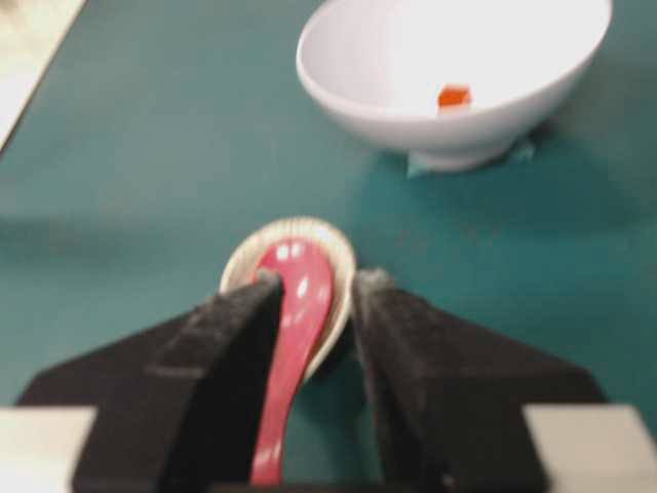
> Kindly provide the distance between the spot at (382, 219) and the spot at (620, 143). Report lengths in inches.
5.0
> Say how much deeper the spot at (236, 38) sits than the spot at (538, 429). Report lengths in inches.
17.7
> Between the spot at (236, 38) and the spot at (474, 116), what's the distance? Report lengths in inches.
11.8
